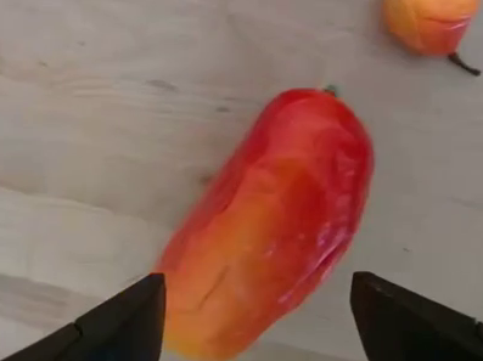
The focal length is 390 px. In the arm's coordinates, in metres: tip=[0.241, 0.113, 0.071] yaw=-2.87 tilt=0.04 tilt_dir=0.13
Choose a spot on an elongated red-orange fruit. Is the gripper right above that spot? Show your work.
Elongated red-orange fruit: pixel (269, 224)
Going straight down, the gripper lands at: (252, 241)
Error right in the image ≈ 0.006 m
Error up in the image ≈ 0.007 m
Image right, in the arm's axes = (cos(yaw), sin(yaw)) = (cos(-2.87), sin(-2.87)) = (-0.963, -0.268)
Image up, in the arm's axes = (-sin(yaw), cos(yaw)) = (0.268, -0.963)
Move = error right × image right + error up × image up = 0.006 × (-0.963, -0.268) + 0.007 × (0.268, -0.963) = (-0.004, -0.008) m
Goal = tip + move = (0.241, 0.113) + (-0.004, -0.008) = (0.237, 0.105) m
Distance to move = √((-0.004)² + (-0.008)²) = 0.009 m
Lined up (within 0.02 m)? 0.009 < 0.02, so yes
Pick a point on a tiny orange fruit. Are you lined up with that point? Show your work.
Tiny orange fruit: pixel (430, 24)
Going straight down, the gripper lands at: (252, 241)
Error right in the image ≈ 0.066 m
Error up in the image ≈ 0.074 m
Image right, in the arm's axes = (cos(yaw), sin(yaw)) = (cos(-2.87), sin(-2.87)) = (-0.963, -0.268)
Image up, in the arm's axes = (-sin(yaw), cos(yaw)) = (0.268, -0.963)
Move = error right × image right + error up × image up = 0.066 × (-0.963, -0.268) + 0.074 × (0.268, -0.963) = (-0.044, -0.089) m
Goal = tip + move = (0.241, 0.113) + (-0.044, -0.089) = (0.197, 0.024) m
Distance to move = √((-0.044)² + (-0.089)²) = 0.099 m
Lined up (within 0.02 m)? 0.099 ≥ 0.02, so no
